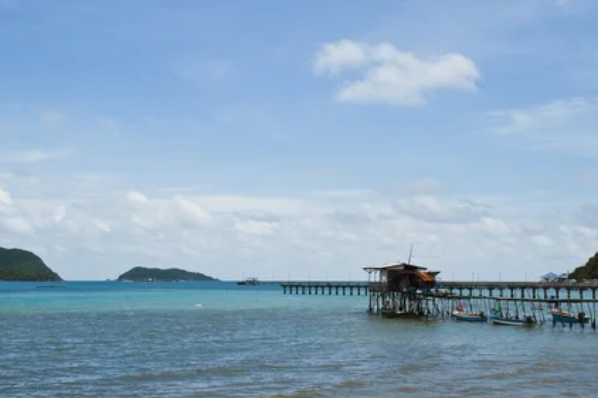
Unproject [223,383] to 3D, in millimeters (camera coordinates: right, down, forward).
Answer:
(-2868, 6982, 25091)

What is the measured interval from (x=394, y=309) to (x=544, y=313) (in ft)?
63.5

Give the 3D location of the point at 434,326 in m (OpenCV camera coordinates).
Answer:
(11.08, 10.50, 54.99)

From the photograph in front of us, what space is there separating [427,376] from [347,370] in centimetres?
348

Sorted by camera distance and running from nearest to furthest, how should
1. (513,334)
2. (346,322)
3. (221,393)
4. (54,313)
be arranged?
(221,393), (513,334), (346,322), (54,313)

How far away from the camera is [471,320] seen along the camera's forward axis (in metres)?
60.2

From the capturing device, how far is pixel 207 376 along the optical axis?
26861mm

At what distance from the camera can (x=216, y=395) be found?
22.4m

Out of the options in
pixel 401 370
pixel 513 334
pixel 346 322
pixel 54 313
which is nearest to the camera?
pixel 401 370

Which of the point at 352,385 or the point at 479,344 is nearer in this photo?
the point at 352,385

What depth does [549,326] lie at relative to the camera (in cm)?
5588

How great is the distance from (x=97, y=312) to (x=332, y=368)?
51.7 metres

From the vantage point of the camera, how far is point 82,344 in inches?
1540

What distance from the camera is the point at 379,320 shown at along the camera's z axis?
6071cm

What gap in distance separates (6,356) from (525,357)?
26.2 meters

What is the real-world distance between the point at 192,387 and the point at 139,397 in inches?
95.9

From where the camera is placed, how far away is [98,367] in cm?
2940

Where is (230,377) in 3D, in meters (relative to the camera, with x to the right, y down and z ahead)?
(-2.75, 7.15, 26.51)

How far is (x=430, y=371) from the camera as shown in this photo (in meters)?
28.3

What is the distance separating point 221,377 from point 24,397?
760cm

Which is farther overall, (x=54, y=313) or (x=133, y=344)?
(x=54, y=313)

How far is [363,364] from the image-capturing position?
3044 centimetres

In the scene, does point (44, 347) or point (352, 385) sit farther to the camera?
point (44, 347)
